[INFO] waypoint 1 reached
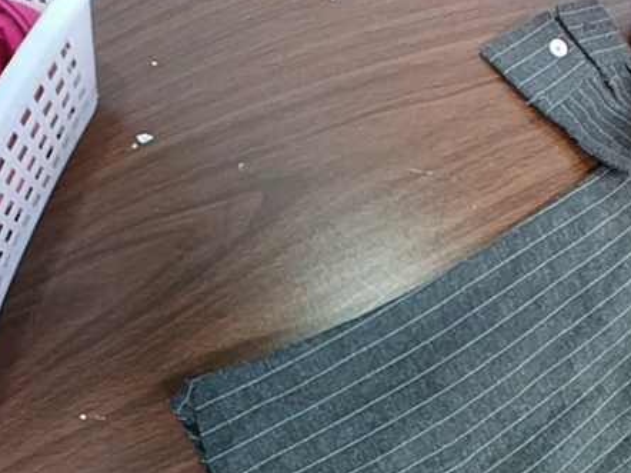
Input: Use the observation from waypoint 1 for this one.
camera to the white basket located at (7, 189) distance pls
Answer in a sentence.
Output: I'd estimate 6.5 in.
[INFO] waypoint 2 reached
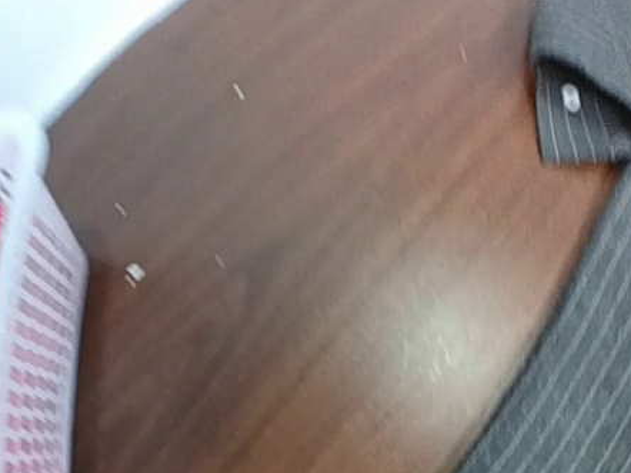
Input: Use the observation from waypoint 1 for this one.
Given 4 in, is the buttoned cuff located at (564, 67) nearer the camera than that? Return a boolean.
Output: false
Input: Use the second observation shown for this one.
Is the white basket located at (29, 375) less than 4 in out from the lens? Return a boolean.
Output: false
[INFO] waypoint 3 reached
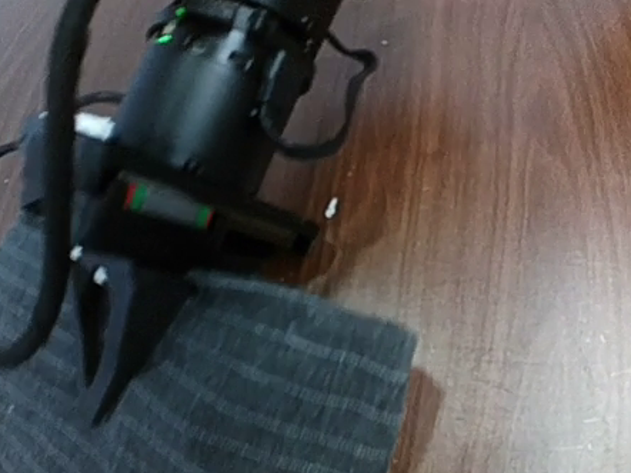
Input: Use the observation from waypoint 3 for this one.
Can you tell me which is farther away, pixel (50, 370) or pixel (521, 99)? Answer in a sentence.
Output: It's pixel (521, 99).
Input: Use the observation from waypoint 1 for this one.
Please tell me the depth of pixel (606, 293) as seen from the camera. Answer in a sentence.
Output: It's roughly 8.7 in from the lens.
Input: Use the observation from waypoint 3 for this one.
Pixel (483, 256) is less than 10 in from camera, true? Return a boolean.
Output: true
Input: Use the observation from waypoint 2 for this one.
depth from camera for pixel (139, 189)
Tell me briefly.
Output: Close to 11.8 in.
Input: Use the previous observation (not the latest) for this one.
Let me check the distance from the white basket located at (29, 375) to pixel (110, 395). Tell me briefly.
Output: roughly 2.5 in
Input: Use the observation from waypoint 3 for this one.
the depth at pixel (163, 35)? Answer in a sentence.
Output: I'd estimate 5.4 in.
